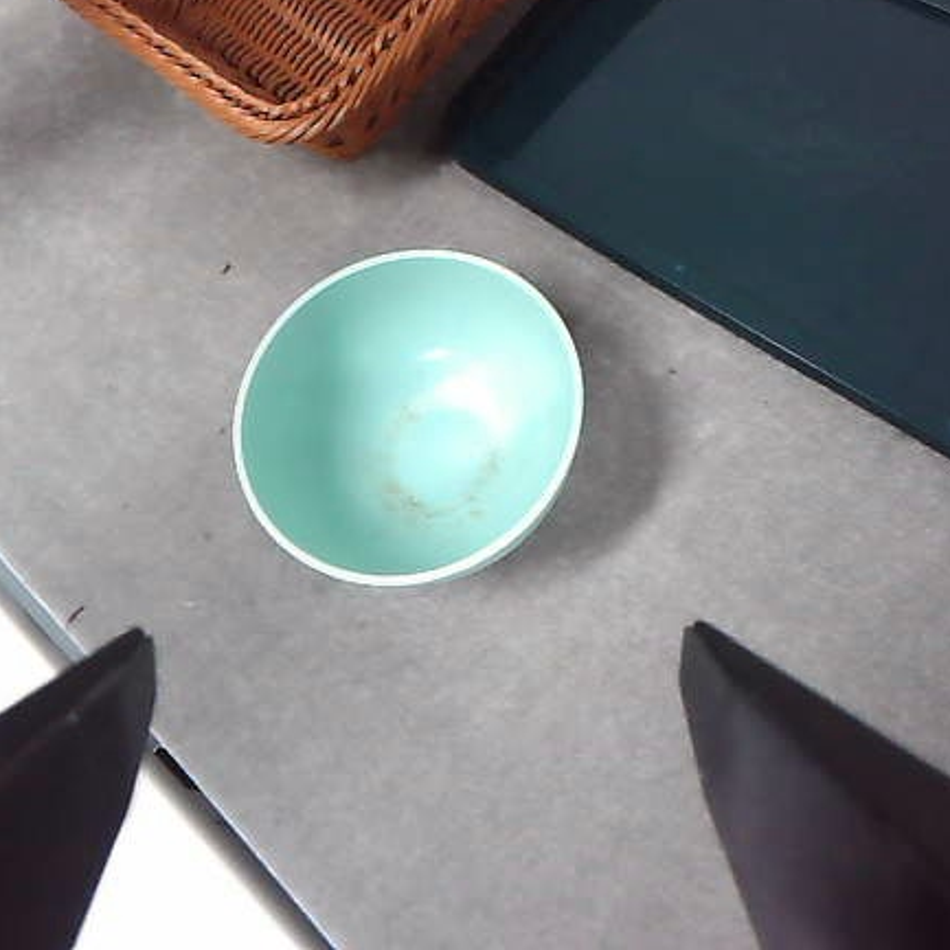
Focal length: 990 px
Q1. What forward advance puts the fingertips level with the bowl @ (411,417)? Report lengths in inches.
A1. 10.0

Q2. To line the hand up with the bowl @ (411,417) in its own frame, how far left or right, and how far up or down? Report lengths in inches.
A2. left: 0.1; down: 2.6

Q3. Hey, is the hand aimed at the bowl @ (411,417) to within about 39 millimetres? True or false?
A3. False

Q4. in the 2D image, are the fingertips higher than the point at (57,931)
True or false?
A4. True

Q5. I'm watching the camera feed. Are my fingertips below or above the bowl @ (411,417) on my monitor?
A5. Below

